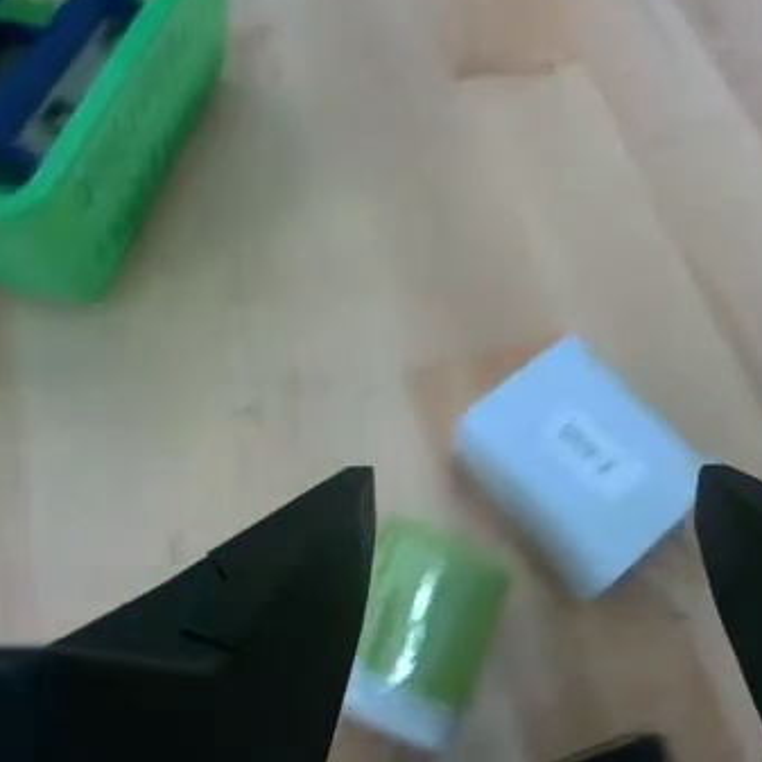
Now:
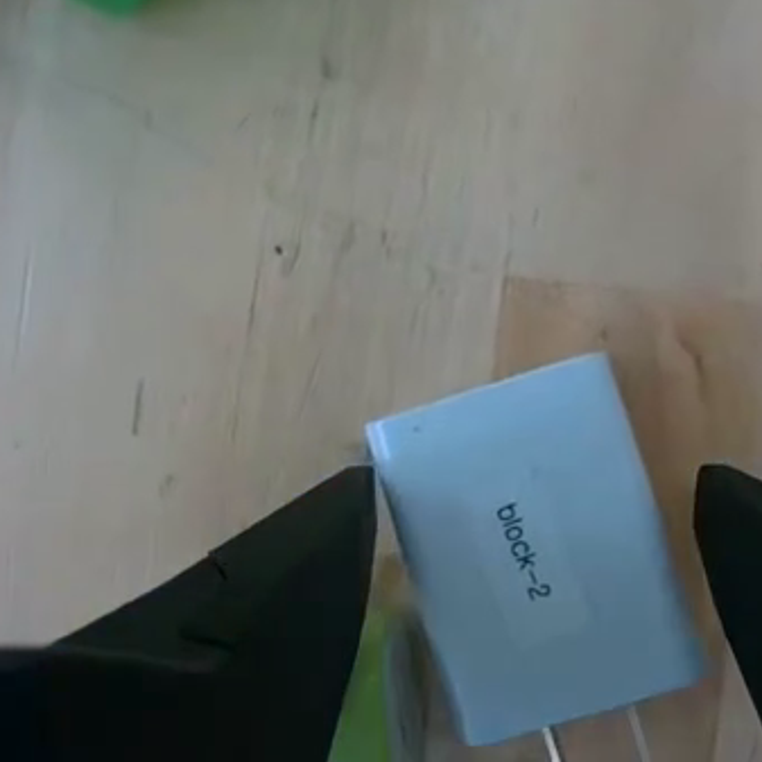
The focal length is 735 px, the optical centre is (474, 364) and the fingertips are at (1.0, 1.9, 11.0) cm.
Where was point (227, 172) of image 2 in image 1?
[192, 378]
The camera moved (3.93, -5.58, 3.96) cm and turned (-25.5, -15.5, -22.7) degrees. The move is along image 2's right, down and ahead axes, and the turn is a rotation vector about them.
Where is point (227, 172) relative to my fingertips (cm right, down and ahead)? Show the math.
Match in image 1: (192, 378)
Lens distortion: small
Without the rotation = (192, 378) rotated by (25.5, 15.5, 22.7) degrees = (466, -34)
Disparity in x = 466 − 227 = 239 px
Pixels from centre = 466 − 474 = -8 px
Depth = (focal length × move right − pixels from centre × move ahead) ÷ disparity = (735 × 3.93 − (-8) × 3.96) ÷ 239 = (2888.55 − (-31.68)) ÷ 239 = 2920.23 ÷ 239 = 12.2 cm
Right of the camera = (x − centre x) × depth ÷ focal length = (227 − 474) × 12.2 ÷ 735 = -4.1 cm
Down from the camera = (y − centre y) × depth ÷ focal length = (172 − 364) × 12.2 ÷ 735 = -3.2 cm
From the fingertips = (right, down, depth) − fingertips = (-4.1, -3.2, 12.2) − (1.0, 1.9, 11.0) = (-5.1, -5.1, 1.2) cm
Between the fingers? no
